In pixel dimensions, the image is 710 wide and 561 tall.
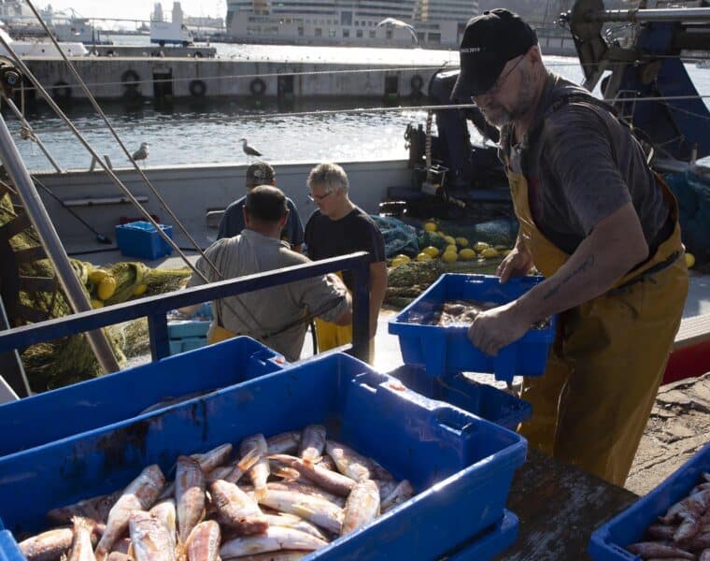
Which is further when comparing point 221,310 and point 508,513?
point 221,310

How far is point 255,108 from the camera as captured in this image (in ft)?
148

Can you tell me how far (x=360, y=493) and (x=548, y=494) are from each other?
1126 millimetres

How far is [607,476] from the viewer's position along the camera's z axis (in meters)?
2.87

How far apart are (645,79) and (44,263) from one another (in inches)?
356

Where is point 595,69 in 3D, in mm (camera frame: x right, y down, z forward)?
(3618, -3169, 9703)

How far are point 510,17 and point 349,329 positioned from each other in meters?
2.81

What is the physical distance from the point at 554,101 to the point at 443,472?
1.46 meters

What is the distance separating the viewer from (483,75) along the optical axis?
7.57ft

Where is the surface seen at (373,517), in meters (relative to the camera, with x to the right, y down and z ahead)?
(0.04, 0.56, 1.54)

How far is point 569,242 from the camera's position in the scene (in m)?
2.62

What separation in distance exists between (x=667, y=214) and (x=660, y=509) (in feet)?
4.18

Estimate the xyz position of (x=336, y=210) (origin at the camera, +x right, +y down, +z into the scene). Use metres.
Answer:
(-0.13, -0.51, 4.70)

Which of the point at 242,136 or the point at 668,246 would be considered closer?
the point at 668,246

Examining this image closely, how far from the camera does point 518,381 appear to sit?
4.09 metres

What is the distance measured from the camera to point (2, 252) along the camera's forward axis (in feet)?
17.9

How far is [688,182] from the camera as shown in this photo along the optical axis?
927 centimetres

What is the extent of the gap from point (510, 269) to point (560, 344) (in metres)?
0.47

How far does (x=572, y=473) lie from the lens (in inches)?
101

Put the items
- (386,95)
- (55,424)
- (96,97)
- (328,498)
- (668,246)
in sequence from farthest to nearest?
(386,95) > (96,97) > (668,246) > (55,424) > (328,498)

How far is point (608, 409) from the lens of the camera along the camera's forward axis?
277 cm

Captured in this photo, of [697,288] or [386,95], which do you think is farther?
[386,95]

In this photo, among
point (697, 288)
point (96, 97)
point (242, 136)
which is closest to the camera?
point (697, 288)
